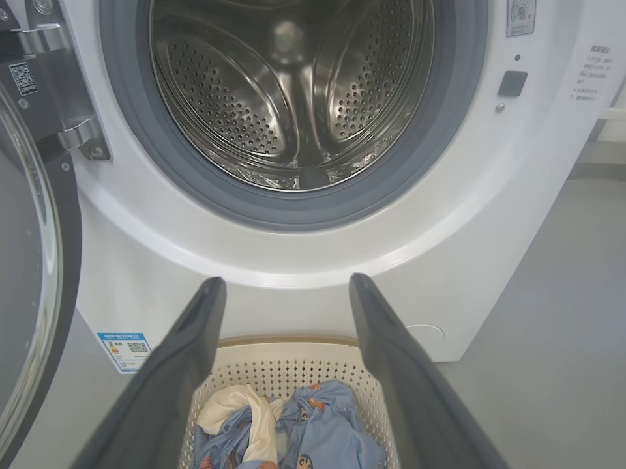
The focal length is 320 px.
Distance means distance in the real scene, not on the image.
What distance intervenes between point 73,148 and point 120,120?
52mm

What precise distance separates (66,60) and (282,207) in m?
0.234

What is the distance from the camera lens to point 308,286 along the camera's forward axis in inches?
16.57

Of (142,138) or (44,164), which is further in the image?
(142,138)

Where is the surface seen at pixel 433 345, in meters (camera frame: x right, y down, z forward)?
(0.186, 0.174, 0.521)

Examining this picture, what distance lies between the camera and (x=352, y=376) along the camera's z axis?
47.9 centimetres

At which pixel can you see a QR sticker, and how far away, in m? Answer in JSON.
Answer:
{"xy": [24, 78], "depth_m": 0.207}

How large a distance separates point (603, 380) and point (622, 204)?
79.7 cm

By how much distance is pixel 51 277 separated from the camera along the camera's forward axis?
0.235m

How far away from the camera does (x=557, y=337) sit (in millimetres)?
631

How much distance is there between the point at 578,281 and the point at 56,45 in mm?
990

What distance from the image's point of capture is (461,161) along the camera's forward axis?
351 mm

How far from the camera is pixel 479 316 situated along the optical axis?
1.595 feet

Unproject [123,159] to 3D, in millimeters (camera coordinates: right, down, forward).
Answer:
(-186, -74, 306)

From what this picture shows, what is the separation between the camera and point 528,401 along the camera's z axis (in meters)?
0.527

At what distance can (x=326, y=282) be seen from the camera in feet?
1.386

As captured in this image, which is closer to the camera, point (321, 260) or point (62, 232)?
point (62, 232)

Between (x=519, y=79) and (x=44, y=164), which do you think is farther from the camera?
(x=519, y=79)
